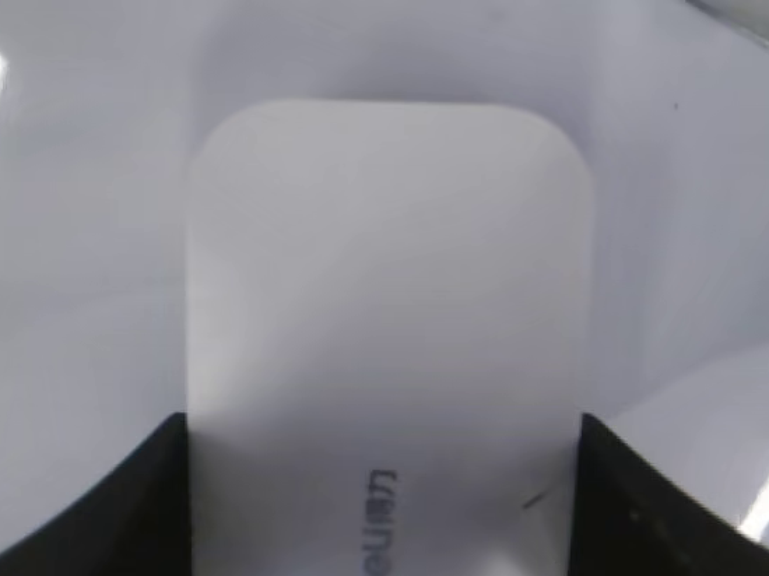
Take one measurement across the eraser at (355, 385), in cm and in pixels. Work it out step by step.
Real size: about 6.1 cm
Edge pixels: (188, 385), (583, 385)
Size in pixels = 583 - 188 = 395 px
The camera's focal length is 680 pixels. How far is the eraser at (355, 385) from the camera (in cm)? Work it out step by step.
Depth = focal length * real size / size in pixels = 680 * 6.1 / 395 = 10.5 cm
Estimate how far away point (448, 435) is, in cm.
10.6
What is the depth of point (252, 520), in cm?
11.0
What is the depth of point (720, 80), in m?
0.120
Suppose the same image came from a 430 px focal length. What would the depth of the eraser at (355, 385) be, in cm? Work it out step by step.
Depth = focal length * real size / size in pixels = 430 * 6.1 / 395 = 6.6 cm
